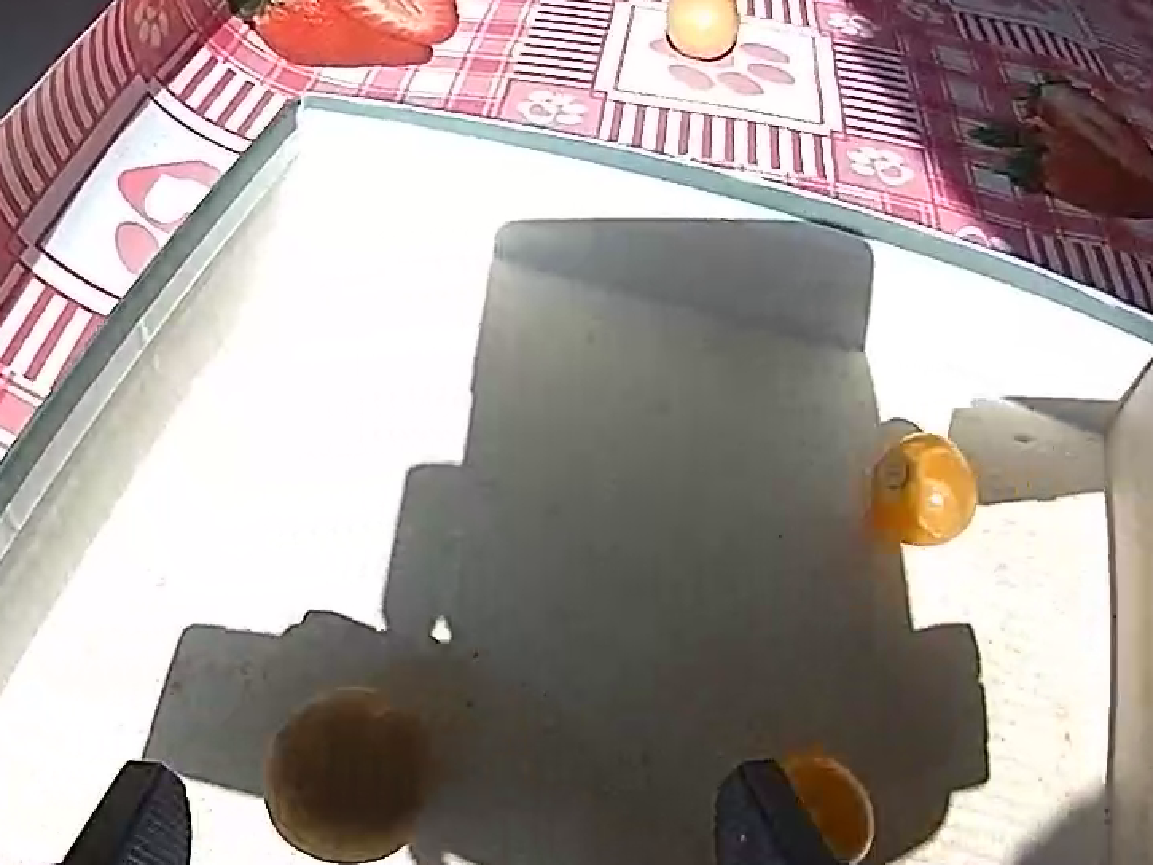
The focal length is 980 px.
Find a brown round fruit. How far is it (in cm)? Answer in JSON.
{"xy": [351, 776], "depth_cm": 13.7}
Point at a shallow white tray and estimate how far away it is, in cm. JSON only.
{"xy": [188, 263], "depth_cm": 19.1}
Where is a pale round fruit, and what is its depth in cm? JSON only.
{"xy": [701, 19], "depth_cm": 27.0}
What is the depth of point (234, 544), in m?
0.182
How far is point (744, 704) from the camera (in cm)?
16.1
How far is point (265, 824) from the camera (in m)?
0.152
